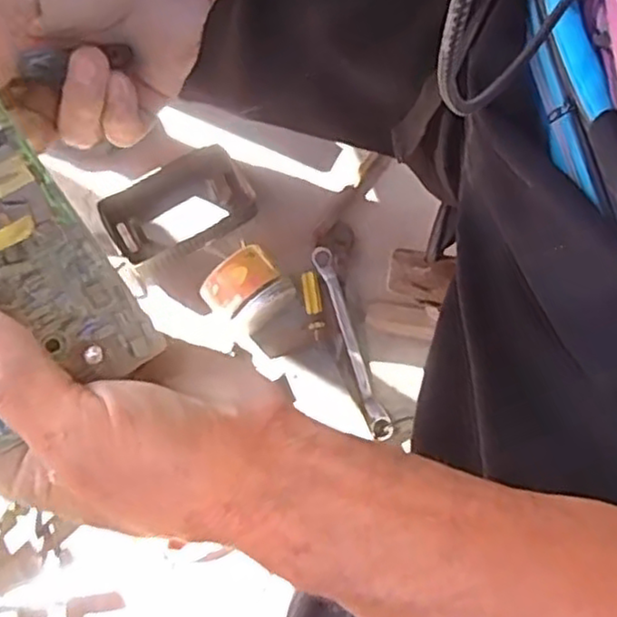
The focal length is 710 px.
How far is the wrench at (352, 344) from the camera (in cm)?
79.3
